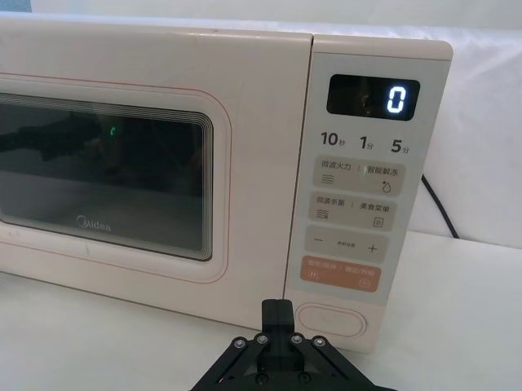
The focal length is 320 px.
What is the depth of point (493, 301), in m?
0.36
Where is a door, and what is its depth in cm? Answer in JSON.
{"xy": [123, 163], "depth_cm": 25.3}
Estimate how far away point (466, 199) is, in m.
0.47
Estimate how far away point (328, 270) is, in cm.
24.0
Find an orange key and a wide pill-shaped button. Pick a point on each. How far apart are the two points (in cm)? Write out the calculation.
Orange key: at (342, 273), depth ≈ 23.9 cm
Wide pill-shaped button: at (330, 320), depth ≈ 25.7 cm
Difference across the image ≈ 4.3 cm
Depth difference = 25.7 - 23.9 = 1.8 cm
Total distance = √(difference across the image² + depth difference²) = √(4.3² + 1.8²) = 4.7 cm
